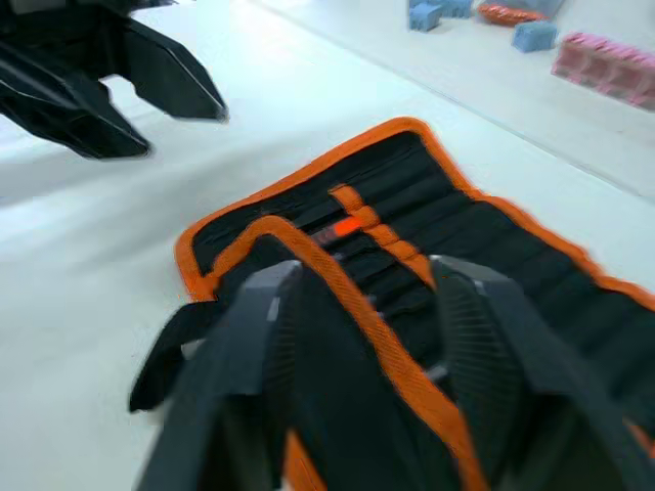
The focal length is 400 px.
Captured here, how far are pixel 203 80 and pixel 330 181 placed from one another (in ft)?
0.319

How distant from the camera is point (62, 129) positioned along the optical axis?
0.138 m

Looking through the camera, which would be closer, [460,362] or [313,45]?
[460,362]

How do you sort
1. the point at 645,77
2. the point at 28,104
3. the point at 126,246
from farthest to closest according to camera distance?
the point at 645,77, the point at 126,246, the point at 28,104

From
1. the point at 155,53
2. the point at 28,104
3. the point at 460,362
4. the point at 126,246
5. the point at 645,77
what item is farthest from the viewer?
the point at 645,77

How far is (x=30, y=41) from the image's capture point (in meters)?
0.151

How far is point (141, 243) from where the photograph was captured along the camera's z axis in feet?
0.738

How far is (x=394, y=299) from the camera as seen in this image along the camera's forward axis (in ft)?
0.616

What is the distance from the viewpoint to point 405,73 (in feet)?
1.271

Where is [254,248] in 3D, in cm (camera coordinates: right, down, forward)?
(-3.7, 0.3, 21.0)

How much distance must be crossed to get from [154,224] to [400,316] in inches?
6.01

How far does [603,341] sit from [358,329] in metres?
0.101

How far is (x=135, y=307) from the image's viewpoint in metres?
0.194

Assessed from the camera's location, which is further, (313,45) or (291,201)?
(313,45)

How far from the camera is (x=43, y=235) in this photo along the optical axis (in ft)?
0.760

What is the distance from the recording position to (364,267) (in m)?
0.202

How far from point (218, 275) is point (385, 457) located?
0.378 ft

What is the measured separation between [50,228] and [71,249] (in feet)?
0.087

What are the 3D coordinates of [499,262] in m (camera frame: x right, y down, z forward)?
(0.085, 0.010, 0.194)

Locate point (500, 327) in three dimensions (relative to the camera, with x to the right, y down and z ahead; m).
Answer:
(0.029, 0.014, 0.066)

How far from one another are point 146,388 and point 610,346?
18.9 centimetres

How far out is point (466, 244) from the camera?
20.4 cm

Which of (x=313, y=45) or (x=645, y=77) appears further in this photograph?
(x=313, y=45)
